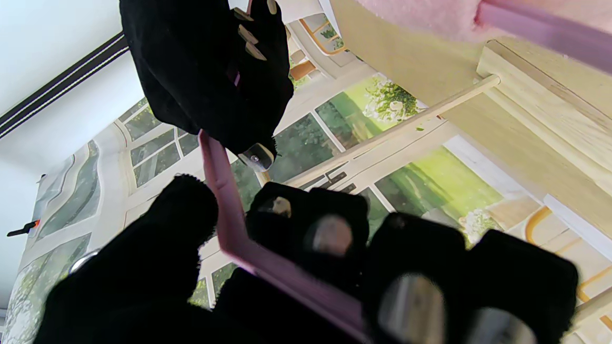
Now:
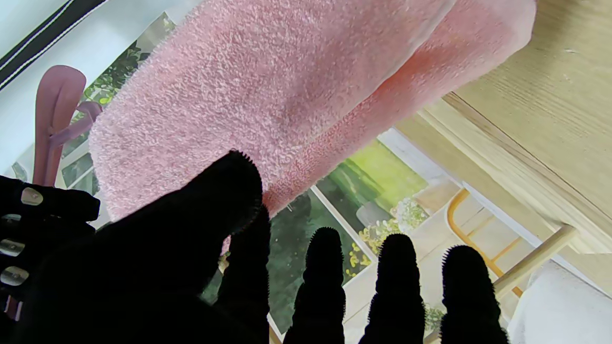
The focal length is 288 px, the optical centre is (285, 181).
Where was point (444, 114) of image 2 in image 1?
[546, 108]
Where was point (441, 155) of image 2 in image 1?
[527, 163]
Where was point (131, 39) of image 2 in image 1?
hidden
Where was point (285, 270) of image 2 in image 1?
hidden
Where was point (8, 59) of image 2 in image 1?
[102, 46]
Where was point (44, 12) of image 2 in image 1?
hidden
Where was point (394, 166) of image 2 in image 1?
[464, 176]
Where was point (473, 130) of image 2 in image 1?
[582, 123]
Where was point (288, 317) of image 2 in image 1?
hidden
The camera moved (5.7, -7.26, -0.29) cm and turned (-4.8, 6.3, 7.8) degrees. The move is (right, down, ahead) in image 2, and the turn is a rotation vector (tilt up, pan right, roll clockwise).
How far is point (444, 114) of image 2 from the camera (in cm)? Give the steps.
In image 1: (546, 108)
Lens distortion: small
Without the rotation = (546, 108) rotated by (4.8, -6.3, -7.8) degrees = (487, 58)
Parallax in y = 58 - 114 = -56 px
Pixels from centre = 58 - 181 = -123 px
Depth = (focal length * move down - pixels from centre * move ahead) / parallax = (288 * (-7.26) - (-123) * (-0.29)) / (-56) = (-2090.88 - 35.67) / (-56) = -2126.55 / (-56) = 38.0 cm
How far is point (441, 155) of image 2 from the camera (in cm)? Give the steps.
In image 1: (527, 163)
Lens distortion: small
Without the rotation = (527, 163) rotated by (4.8, -6.3, -7.8) degrees = (474, 112)
Parallax in y = 112 - 155 = -43 px
Pixels from centre = 112 - 181 = -69 px
Depth = (focal length * move down - pixels from centre * move ahead) / parallax = (288 * (-7.26) - (-69) * (-0.29)) / (-43) = (-2090.88 - 20.01) / (-43) = -2110.89 / (-43) = 49.1 cm
